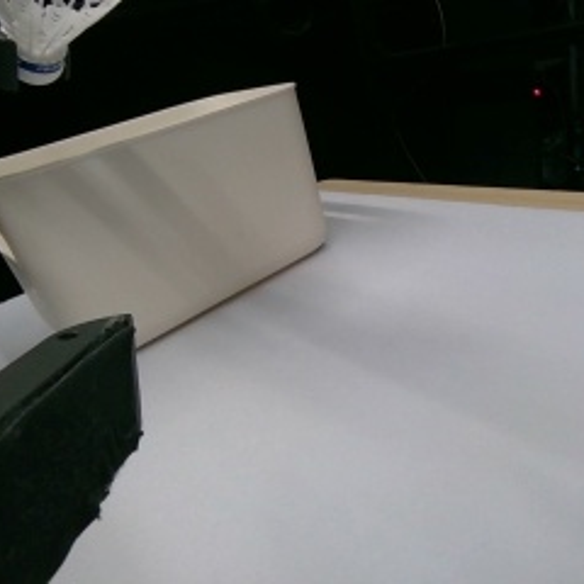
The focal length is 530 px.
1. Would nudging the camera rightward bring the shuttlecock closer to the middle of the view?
no
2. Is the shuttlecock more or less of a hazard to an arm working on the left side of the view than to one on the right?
more
